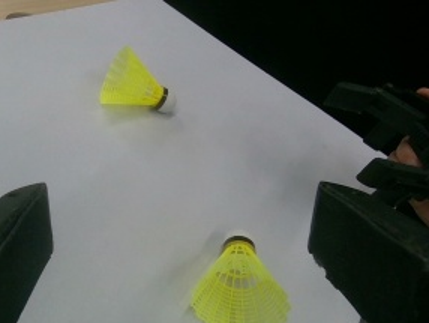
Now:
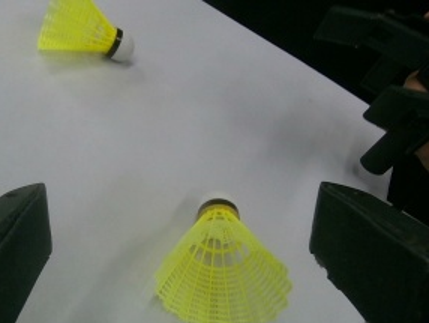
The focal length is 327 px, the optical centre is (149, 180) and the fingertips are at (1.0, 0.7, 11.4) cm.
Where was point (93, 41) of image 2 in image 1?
[144, 96]
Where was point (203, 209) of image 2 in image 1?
[228, 243]
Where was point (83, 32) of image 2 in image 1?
[135, 88]
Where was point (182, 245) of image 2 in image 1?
[210, 270]
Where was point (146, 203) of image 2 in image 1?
[183, 234]
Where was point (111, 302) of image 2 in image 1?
[157, 309]
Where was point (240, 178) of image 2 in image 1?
[258, 217]
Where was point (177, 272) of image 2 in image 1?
[206, 290]
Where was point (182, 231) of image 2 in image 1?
[211, 258]
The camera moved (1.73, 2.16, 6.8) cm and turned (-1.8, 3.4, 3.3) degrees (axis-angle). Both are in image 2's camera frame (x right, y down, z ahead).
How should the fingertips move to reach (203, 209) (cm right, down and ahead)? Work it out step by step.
In image 1: (228, 243)
Lens distortion: small
Corrected for the turn = (228, 243) rotated by (1.8, -3.4, -3.3) degrees = (210, 228)
Parallax in y = 228 - 209 = 19 px
Pixels from centre = 228 - 180 = 48 px
Depth = (focal length · move down - pixels from centre · move ahead) / parallax = (327 · 2.16 - 48 · 6.8) / 19 = (706.32 - 326.4) / 19 = 379.92 / 19 = 20.0 cm
Right of the camera = (x - centre x) · depth / focal length = (203 - 149) · 20.0 / 327 = 3.3 cm
Down from the camera = (y - centre y) · depth / focal length = (209 - 180) · 20.0 / 327 = 1.8 cm
From the fingertips = (right, down, depth) - fingertips = (3.3, 1.8, 20.0) - (1.0, 0.7, 11.4) = (2.3, 1.1, 8.6) cm
If I closed now, would that point be between the fingertips? no
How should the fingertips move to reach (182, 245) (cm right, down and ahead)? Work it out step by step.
In image 1: (210, 270)
Lens distortion: small, but the parallax is too slight for a reliable depth
Estimated depth ≈ 17.4 cm
Right of the camera = (x - centre x) · depth / focal length = (182 - 149) · 17.4 / 327 = 1.8 cm
Down from the camera = (y - centre y) · depth / focal length = (245 - 180) · 17.4 / 327 = 3.5 cm
From the fingertips = (right, down, depth) - fingertips = (1.8, 3.5, 17.4) - (1.0, 0.7, 11.4) = (0.8, 2.8, 6.0) cm
If I closed now, would that point be between the fingertips? no
